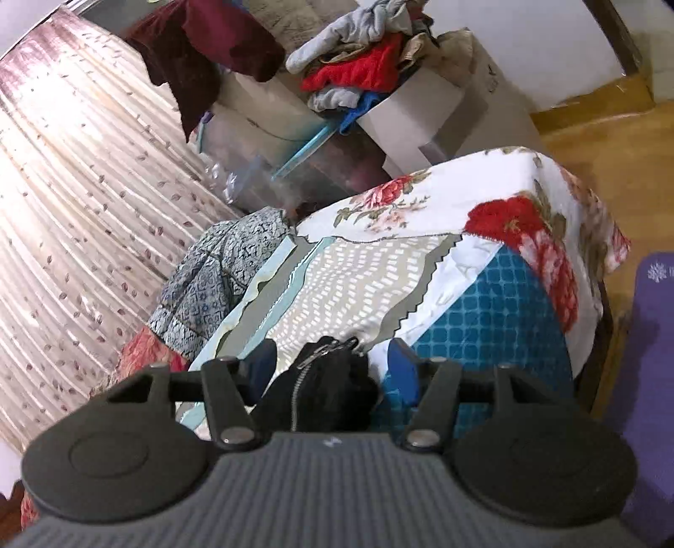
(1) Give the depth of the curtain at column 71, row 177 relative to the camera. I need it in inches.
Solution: 44.0 inches
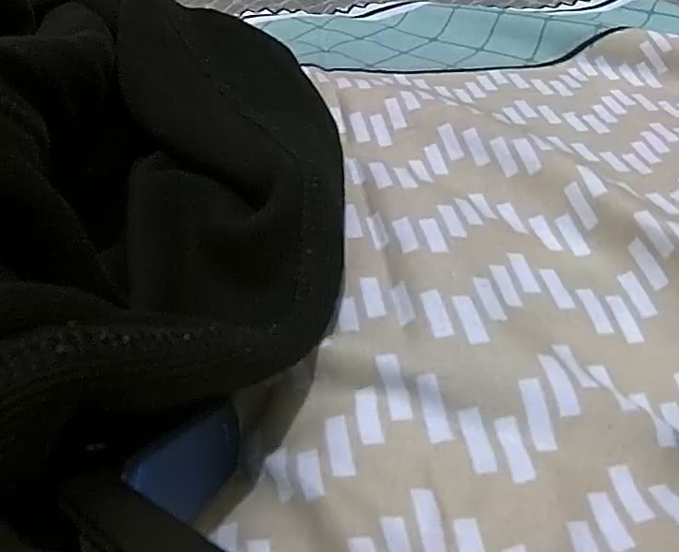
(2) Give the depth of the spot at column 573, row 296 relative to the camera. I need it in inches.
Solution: 6.4 inches
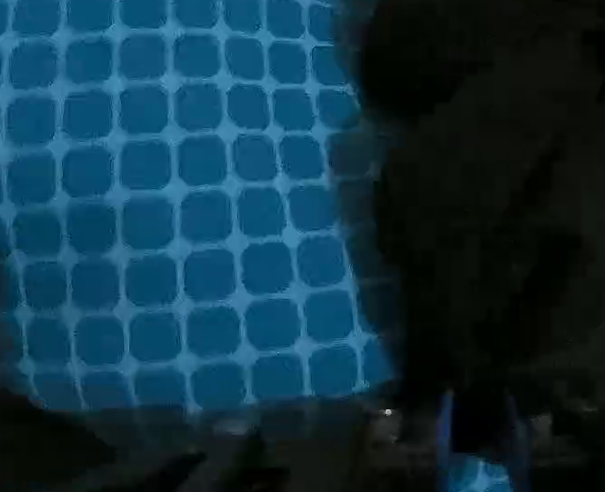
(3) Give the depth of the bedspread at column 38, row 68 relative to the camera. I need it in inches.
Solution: 5.1 inches
